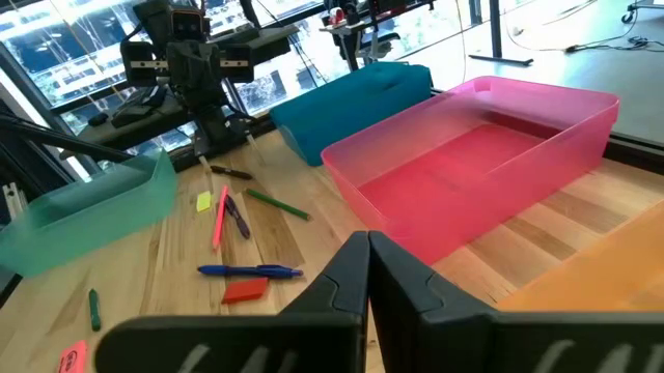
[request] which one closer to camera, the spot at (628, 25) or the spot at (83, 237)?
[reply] spot at (83, 237)
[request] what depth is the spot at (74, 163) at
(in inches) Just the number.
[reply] 28.6
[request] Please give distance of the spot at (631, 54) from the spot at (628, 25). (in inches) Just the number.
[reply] 24.7
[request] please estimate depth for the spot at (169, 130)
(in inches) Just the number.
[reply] 38.7
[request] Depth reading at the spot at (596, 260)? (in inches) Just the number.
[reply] 7.4
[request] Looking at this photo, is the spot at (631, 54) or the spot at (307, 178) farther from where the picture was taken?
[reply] spot at (631, 54)
